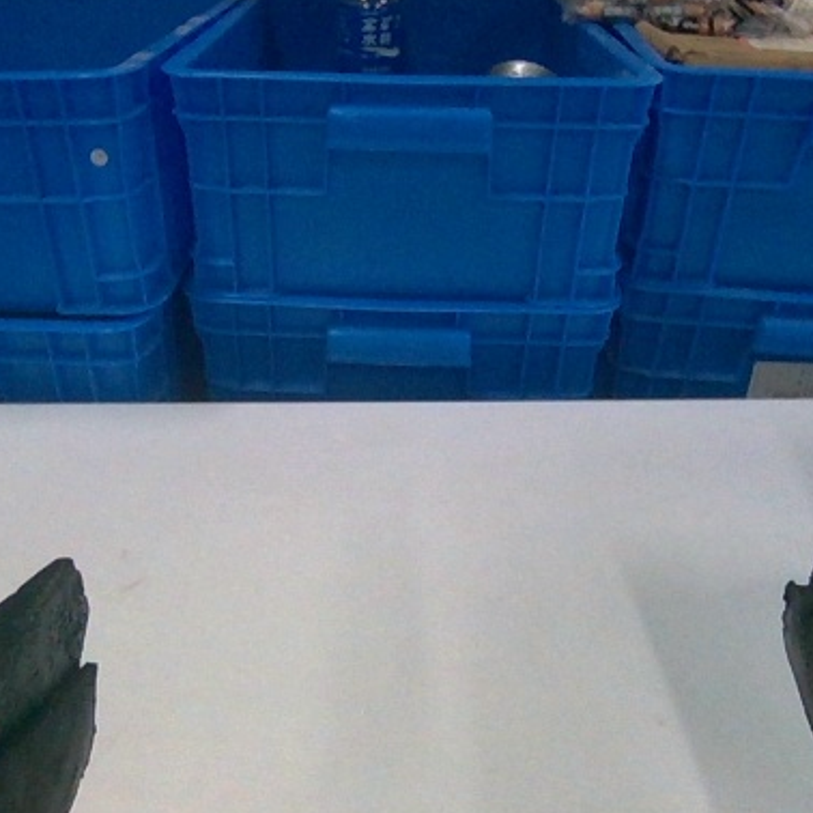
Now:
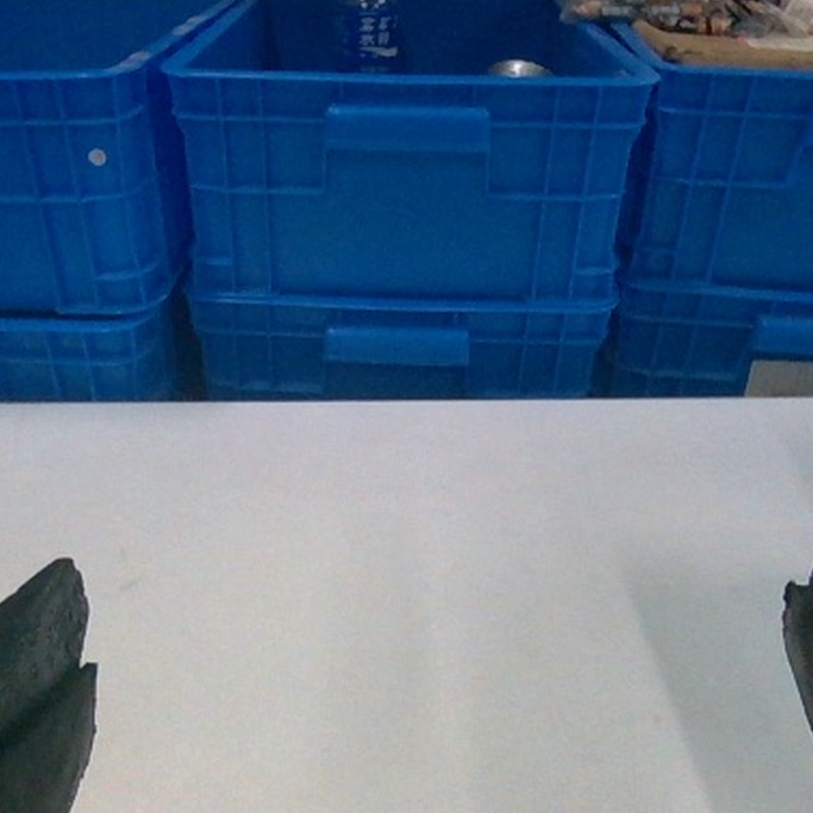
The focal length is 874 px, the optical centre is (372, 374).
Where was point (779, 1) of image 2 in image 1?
[782, 1]
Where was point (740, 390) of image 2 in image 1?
[743, 391]
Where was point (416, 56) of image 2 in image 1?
[418, 57]
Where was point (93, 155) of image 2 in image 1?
[94, 156]
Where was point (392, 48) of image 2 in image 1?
[394, 48]
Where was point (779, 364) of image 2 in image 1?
[782, 365]
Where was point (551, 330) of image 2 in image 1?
[553, 331]
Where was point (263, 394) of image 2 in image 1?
[264, 395]
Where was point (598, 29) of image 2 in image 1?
[601, 29]
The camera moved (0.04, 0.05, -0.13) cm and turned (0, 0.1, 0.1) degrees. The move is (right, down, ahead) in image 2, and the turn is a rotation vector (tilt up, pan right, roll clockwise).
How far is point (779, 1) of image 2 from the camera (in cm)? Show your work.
Same point in image 1: (782, 1)
Lens distortion: small
With the camera's turn undone = (782, 1) rotated by (0, -0.1, -0.1) degrees = (779, 1)
Shift in x = 779 - 779 = 0 px, too small to triangulate
Estimated depth: about 75.9 cm
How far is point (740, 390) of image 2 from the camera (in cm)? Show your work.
Same point in image 1: (743, 391)
Lens distortion: small
With the camera's turn undone = (743, 391) rotated by (0, -0.1, -0.1) degrees = (741, 390)
Shift in x = 741 - 740 = 1 px, too small to triangulate
Estimated depth: about 69.4 cm
